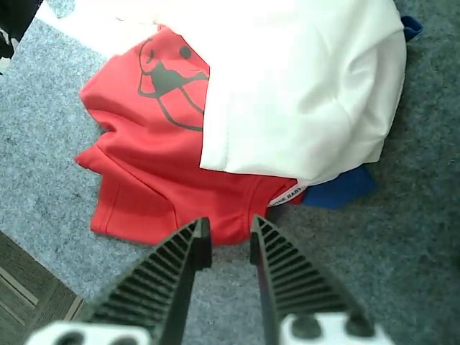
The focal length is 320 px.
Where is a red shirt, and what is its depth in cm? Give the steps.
Pixel: (146, 96)
Edges: (95, 75), (222, 244)
Size in the image = √((222 - 95)² + (244 - 75)²) = 211 px
Real size ≈ 18.2 cm
Depth = focal length × real size / size in the image = 320 × 18.2 / 211 = 27.6 cm
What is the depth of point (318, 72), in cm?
19.3
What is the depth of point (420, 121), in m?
0.249
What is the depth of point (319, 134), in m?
0.189
